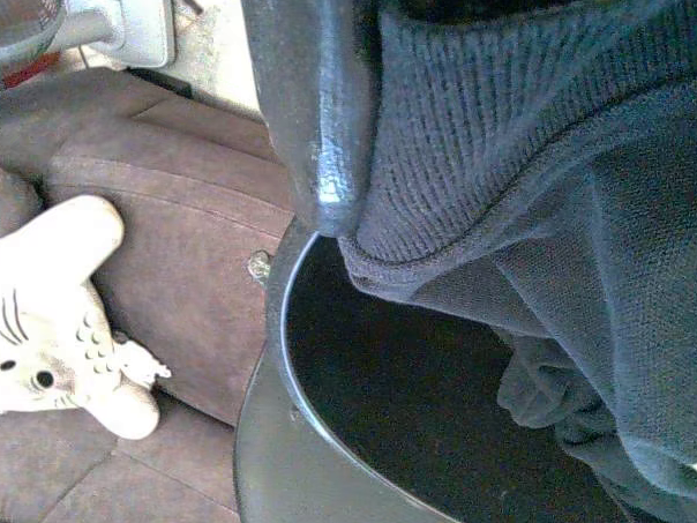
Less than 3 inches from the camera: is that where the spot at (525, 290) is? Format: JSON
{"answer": false}
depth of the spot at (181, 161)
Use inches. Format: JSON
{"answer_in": 24.3}
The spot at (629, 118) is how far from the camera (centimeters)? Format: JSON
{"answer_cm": 6.4}
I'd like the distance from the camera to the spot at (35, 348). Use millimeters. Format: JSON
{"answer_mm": 615}
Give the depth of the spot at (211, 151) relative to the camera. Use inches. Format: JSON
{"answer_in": 25.3}
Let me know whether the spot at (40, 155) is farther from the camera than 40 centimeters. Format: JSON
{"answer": true}
